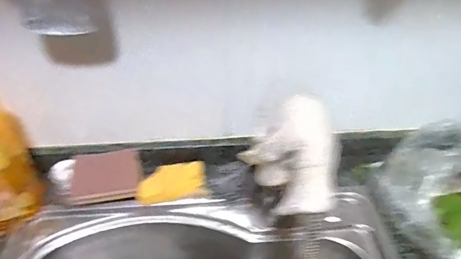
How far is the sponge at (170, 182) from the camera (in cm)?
61.0
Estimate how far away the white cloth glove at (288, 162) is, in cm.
33.8
